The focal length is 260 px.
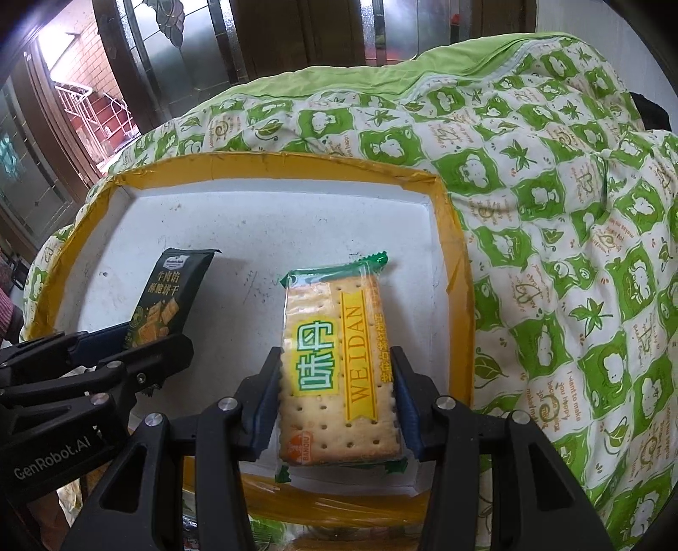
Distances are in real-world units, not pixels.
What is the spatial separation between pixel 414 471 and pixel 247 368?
102 millimetres

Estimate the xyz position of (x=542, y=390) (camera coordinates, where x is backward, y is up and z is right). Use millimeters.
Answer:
(-101, -58, 113)

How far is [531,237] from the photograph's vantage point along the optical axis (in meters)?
0.143

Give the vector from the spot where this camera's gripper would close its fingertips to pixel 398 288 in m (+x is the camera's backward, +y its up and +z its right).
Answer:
(-0.016, 0.034, 0.034)

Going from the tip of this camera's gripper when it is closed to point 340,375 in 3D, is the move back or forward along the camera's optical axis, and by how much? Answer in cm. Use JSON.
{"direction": "back", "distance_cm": 3.1}

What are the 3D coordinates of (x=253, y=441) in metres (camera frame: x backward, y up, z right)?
(-0.066, -0.047, -0.025)

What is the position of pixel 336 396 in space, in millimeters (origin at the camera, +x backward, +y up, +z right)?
(-93, -43, 0)

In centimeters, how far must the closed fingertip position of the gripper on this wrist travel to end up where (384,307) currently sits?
3.7

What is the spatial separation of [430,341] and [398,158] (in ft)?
0.424

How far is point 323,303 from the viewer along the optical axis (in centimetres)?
12.1

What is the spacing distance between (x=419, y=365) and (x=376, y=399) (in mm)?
44

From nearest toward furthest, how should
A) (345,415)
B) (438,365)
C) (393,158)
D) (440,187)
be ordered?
(345,415) < (438,365) < (440,187) < (393,158)

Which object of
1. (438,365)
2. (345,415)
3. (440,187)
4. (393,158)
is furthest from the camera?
(393,158)

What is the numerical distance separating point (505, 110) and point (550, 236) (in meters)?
0.173

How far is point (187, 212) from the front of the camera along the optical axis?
185mm

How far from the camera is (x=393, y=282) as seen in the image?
148 millimetres

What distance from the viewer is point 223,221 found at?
177 mm

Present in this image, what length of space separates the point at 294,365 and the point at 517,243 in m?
0.162

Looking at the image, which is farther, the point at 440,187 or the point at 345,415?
the point at 440,187

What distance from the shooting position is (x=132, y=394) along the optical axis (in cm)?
7.5

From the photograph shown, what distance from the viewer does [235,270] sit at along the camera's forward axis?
0.517ft

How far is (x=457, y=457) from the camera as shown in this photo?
0.051m

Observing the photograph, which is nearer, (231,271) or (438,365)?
(438,365)

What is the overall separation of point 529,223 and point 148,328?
10.07 inches

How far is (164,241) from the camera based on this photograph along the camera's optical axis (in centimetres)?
17.4

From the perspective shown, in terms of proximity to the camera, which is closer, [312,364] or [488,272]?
[312,364]

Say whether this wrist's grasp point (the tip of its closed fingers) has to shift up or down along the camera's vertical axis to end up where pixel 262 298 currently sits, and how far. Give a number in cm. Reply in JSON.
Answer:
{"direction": "up", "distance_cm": 2.9}
